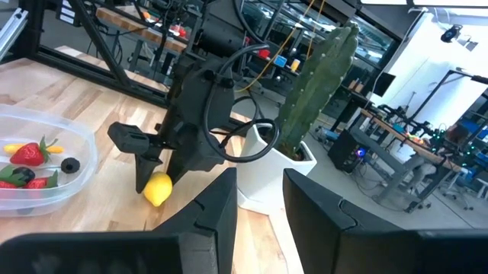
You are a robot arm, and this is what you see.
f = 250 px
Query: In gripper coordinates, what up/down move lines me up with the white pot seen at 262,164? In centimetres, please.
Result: down by 14.6 cm
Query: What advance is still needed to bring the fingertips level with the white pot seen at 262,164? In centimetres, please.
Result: 29.9 cm
